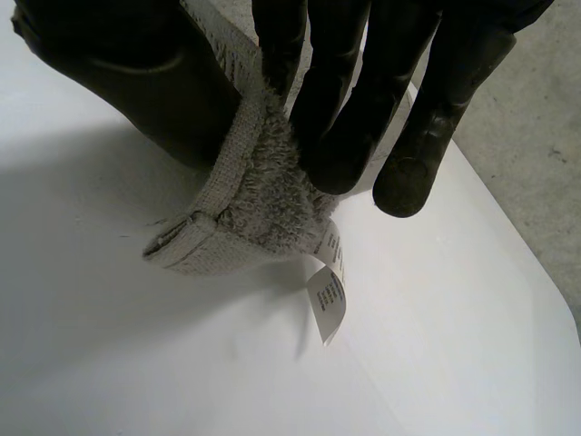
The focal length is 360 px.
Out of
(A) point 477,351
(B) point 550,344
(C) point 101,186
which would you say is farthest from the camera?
(B) point 550,344

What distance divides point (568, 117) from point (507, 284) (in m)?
0.31

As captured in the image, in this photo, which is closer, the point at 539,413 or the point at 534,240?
the point at 539,413

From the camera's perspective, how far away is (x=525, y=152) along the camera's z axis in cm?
56.4

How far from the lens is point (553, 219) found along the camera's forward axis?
570 millimetres

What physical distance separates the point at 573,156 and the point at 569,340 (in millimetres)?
267

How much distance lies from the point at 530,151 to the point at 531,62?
13.3 cm

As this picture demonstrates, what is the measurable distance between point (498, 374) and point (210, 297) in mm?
244

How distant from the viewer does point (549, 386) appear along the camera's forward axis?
329mm

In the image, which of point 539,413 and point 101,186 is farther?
point 539,413

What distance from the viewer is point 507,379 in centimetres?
27.3

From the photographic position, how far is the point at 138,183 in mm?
142

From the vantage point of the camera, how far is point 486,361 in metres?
0.26

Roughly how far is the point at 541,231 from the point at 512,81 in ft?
0.81

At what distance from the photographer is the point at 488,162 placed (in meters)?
0.59

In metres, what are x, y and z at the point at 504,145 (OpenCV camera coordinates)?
(0.353, -0.113, 0.577)

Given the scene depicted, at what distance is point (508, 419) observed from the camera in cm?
24.0

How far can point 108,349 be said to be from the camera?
10.5cm

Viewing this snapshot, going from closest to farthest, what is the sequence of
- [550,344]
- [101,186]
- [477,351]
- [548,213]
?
[101,186] < [477,351] < [550,344] < [548,213]

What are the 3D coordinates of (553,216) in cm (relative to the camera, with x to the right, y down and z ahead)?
(42.7, 0.3, 56.9)

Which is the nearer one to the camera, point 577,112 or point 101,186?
point 101,186

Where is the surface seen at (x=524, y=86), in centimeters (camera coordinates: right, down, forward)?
(36.2, -19.6, 54.1)

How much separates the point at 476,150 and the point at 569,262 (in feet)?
0.77
